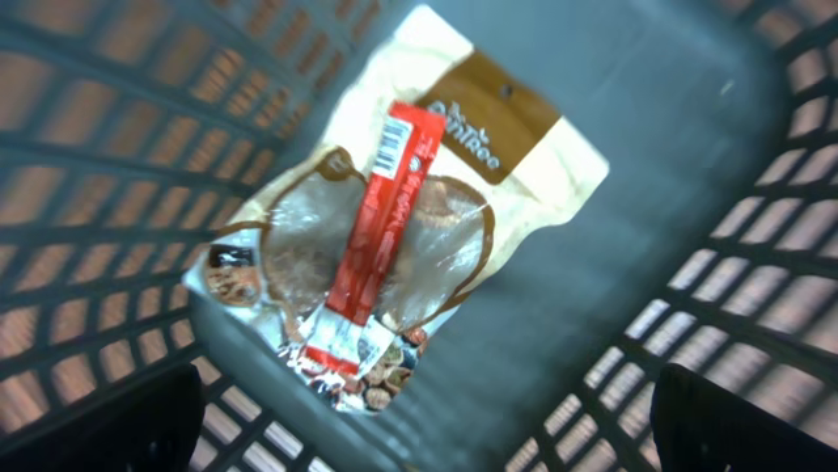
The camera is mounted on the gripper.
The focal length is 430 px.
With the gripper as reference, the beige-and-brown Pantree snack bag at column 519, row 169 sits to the right.
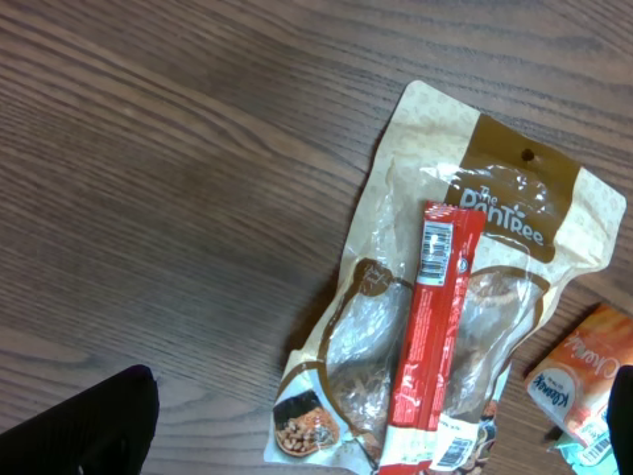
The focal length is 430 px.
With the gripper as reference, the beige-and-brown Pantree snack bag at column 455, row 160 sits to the right.
